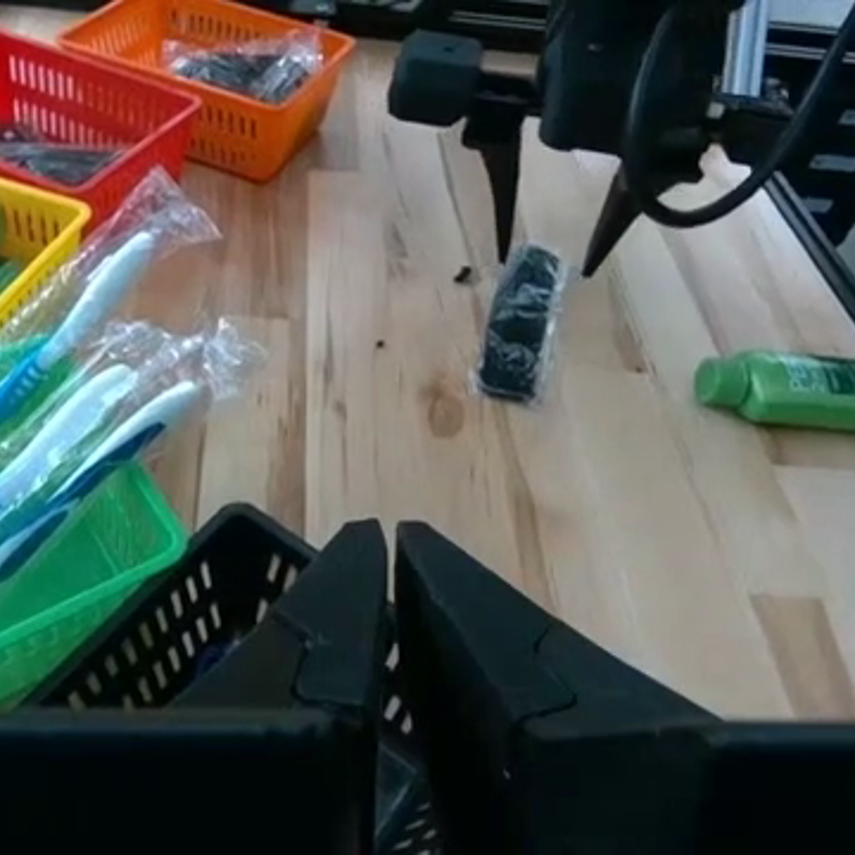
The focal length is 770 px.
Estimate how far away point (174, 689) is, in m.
0.255
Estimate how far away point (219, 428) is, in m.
0.352
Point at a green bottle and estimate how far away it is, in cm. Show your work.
Pixel: (792, 390)
Endpoints: (803, 425), (809, 356)
Apparent size = sqrt((809 - 803)**2 + (425 - 356)**2) = 69 px
Actual size ~ 3.5 cm
Depth = focal length * actual size / apparent size = 770 * 3.5 / 69 = 39.1 cm
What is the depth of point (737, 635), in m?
0.307
